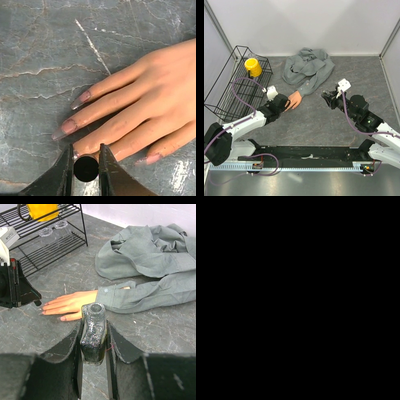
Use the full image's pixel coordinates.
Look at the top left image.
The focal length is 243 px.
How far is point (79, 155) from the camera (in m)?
0.19
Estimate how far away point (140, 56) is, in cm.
22.6
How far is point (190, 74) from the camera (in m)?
0.20
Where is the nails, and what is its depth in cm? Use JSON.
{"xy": [69, 126], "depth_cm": 20.0}
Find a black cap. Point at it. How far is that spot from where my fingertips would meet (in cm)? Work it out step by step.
Where the fingertips would meet: at (88, 151), depth: about 14.9 cm
Black cap: at (86, 169), depth: about 15.2 cm
Forward = object depth - fingertip depth = 15.2 - 14.9 = 0.3 cm
Right of the fingertips: about -0.1 cm
Down from the fingertips: about 1.2 cm
Distance = sqrt(forward^2 + right^2 + down^2) = sqrt(0.3^2 + (-0.1)^2 + 1.2^2) = 1.2 cm
